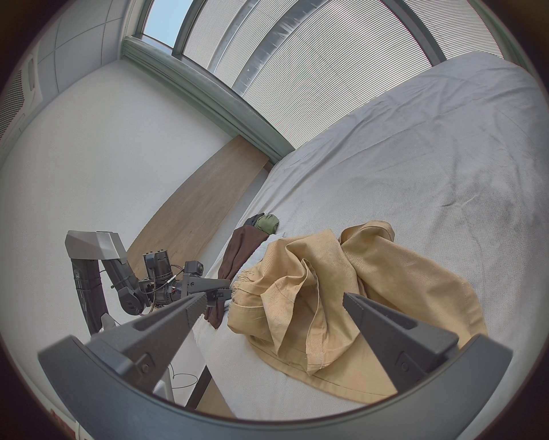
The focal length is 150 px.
> Is the point at column 207, row 136 or the point at column 312, row 344 the nearer one? Reply in plain English.
The point at column 312, row 344 is closer to the camera.
> Could you estimate how far the point at column 244, row 119 is from the camera in cm? Reply in plain English.
111.1 centimeters or so.
> The point at column 322, row 150 is less than 30 centimeters from camera, true?
No.
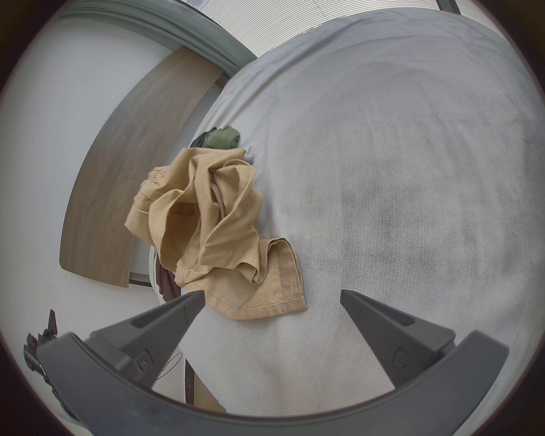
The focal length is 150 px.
> Is the point at column 264, row 327 or the point at column 316, row 309 the nearer one? Reply in plain English.
The point at column 316, row 309 is closer to the camera.
> Could you estimate how far the point at column 292, row 175 is from the camera in cm? Reply in plain English.
17.9 centimeters or so.
> The point at column 217, row 125 is less than 73 centimeters from camera, true?
Yes.
